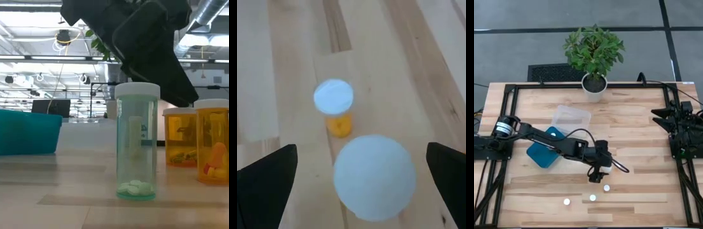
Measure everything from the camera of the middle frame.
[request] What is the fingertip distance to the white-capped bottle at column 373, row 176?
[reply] I'd put it at 1.5 cm.
